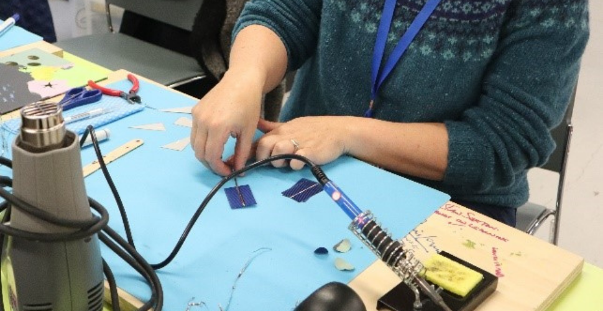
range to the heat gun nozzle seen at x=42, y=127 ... 107.1 cm
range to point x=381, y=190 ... 153.1 cm
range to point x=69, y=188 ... 110.4 cm
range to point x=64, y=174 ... 109.3 cm
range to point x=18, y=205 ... 110.0 cm
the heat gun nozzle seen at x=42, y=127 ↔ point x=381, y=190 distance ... 60.9 cm
